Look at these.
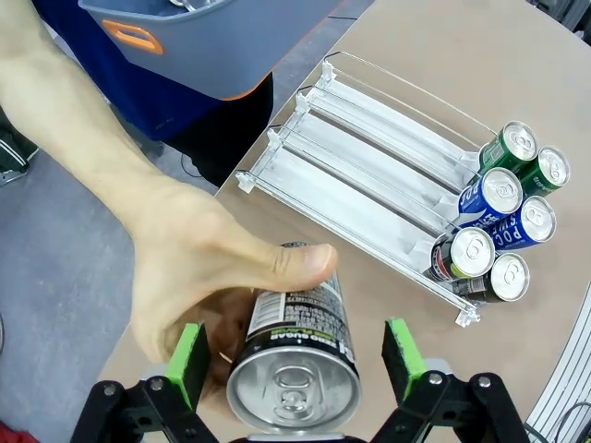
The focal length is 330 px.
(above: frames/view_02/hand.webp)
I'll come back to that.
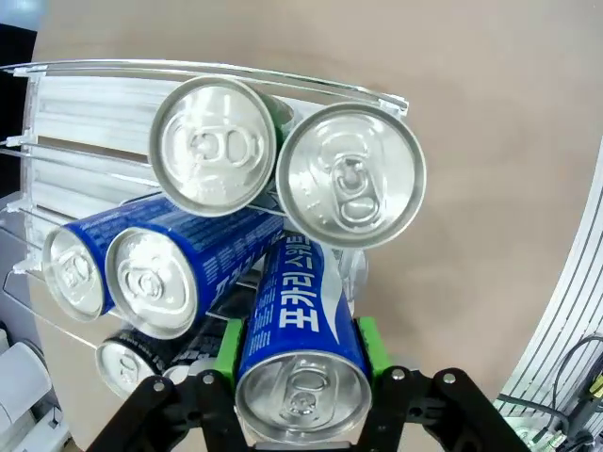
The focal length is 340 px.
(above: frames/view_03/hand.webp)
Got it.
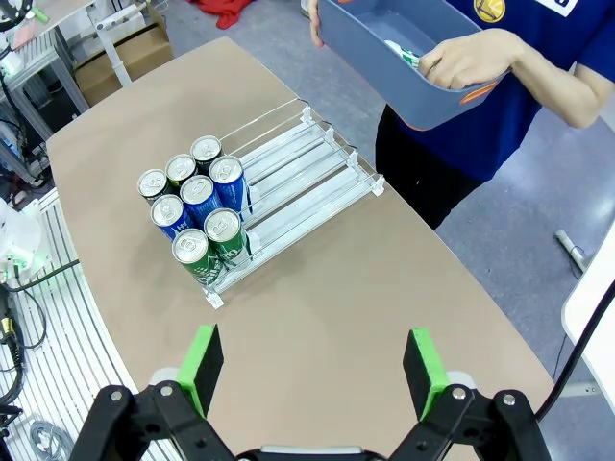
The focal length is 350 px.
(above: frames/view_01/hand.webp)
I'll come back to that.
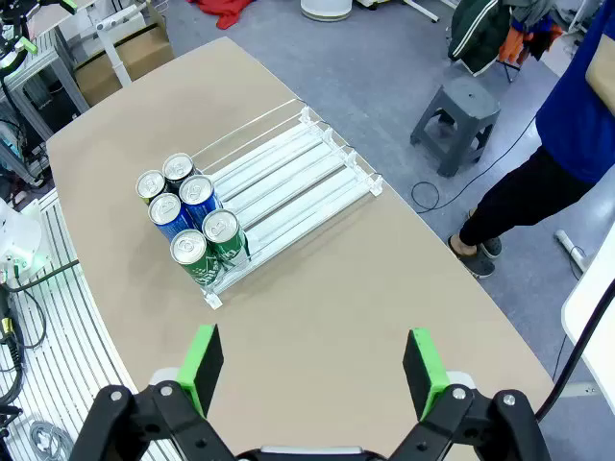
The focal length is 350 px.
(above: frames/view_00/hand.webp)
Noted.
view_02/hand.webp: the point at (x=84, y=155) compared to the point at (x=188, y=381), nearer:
the point at (x=188, y=381)
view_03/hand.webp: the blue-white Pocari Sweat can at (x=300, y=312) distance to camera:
4.9 in
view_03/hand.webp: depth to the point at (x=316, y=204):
4.7 in
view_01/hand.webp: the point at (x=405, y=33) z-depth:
20.1 in
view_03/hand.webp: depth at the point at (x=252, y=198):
4.8 in
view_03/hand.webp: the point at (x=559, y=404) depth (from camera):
17.4 in
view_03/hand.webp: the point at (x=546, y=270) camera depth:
9.9 in
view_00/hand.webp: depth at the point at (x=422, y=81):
78.3 in
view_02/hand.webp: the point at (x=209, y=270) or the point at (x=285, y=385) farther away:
the point at (x=209, y=270)
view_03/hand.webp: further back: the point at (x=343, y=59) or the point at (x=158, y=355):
the point at (x=343, y=59)
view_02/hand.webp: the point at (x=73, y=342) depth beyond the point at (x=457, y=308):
35.1 in
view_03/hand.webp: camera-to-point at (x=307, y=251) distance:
7.2 in
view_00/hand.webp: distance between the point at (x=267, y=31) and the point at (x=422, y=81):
45.2 in
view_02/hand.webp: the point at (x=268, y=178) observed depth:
18.6 in
